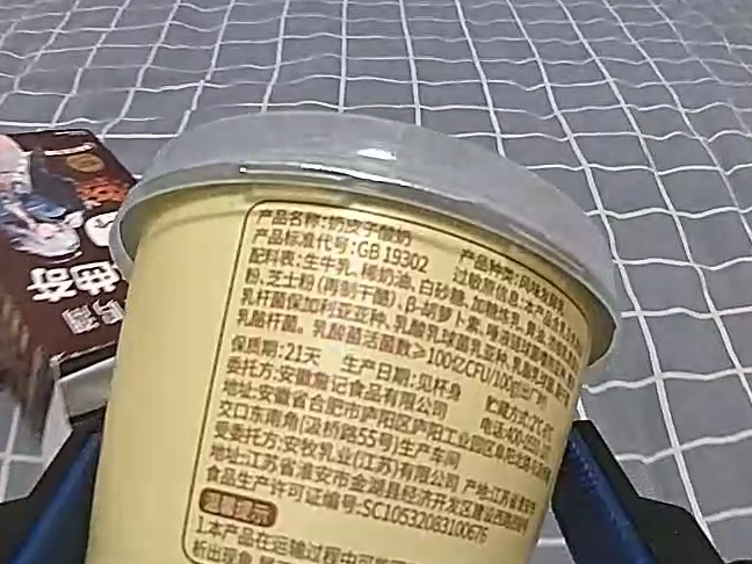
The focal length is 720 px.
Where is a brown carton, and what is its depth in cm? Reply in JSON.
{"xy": [44, 267], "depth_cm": 26.4}
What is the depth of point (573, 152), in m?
0.423
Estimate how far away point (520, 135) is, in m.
0.439
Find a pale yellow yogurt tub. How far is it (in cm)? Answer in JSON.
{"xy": [358, 383], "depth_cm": 7.6}
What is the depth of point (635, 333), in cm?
32.3
